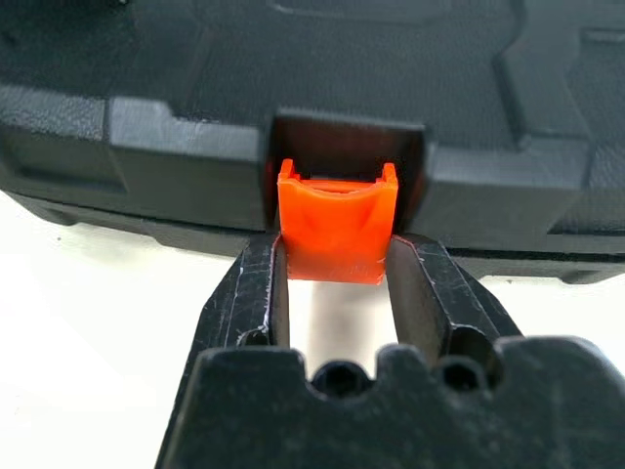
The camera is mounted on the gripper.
> Length of the straight line joining the surface at (327, 247) and the surface at (455, 380)?
About 2.0 inches
> What's the range from the camera to the surface at (31, 391)?
About 4.6 inches
> Looking at this photo, what's the depth of the surface at (40, 83)?
About 3.7 inches
> Is the surface at (597, 96) at a shallower depth than the surface at (455, 380)? Answer yes or no.
No
> Find the distance between the surface at (342, 151) and the camera.
About 3.8 inches
> So how far away from us is the surface at (225, 26) in this picture?
About 4.2 inches
